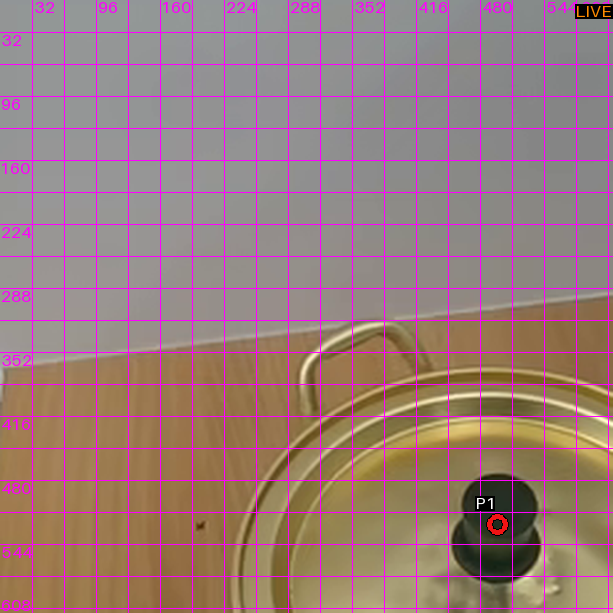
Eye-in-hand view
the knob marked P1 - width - 2.6 cm
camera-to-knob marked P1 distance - 28.9 cm
